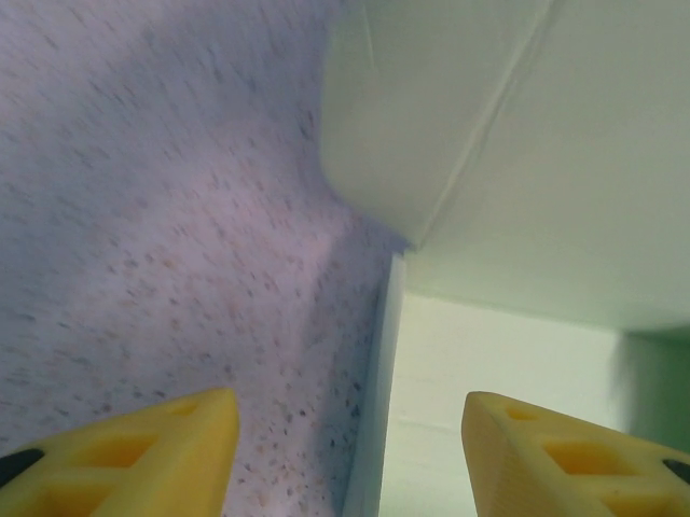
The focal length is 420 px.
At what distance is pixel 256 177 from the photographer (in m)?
0.193

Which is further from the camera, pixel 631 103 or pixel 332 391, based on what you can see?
pixel 332 391

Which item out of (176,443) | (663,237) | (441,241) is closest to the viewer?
(176,443)

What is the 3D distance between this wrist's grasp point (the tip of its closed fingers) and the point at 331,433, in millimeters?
82

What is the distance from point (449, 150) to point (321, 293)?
0.097 m

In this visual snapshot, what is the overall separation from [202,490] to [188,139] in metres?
0.164

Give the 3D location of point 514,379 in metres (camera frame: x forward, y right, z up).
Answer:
(0.176, 0.072, -0.051)

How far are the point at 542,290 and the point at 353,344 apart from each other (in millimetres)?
77

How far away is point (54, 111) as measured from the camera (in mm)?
196

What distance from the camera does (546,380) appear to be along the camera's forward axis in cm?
17.6

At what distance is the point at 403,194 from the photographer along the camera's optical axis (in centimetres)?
12.1

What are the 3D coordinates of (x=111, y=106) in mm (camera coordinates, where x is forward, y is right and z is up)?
(199, -112, 73)

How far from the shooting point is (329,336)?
0.578 feet

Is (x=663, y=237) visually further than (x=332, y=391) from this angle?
No

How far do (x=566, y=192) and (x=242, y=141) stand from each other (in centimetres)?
14.5

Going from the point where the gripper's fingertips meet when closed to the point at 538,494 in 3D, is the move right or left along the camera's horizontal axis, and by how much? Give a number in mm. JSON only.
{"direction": "right", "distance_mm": 26}

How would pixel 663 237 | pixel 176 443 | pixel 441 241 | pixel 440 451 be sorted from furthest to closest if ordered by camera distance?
pixel 440 451 > pixel 441 241 > pixel 663 237 > pixel 176 443

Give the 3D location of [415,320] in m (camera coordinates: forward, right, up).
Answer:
(0.180, 0.030, -0.027)

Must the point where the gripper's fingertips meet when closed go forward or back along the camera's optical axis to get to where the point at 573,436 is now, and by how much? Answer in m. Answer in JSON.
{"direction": "back", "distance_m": 0.024}

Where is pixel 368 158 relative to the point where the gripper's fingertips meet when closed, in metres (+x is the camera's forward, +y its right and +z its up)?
(0.018, 0.005, 0.060)

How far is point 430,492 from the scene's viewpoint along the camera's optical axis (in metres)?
0.162

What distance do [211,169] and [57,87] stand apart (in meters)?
0.087

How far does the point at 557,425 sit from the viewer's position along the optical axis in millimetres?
72

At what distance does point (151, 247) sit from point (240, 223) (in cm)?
4.0

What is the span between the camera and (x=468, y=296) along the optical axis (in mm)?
179

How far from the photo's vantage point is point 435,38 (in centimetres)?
7.8

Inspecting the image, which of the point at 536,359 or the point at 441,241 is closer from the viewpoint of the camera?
the point at 441,241
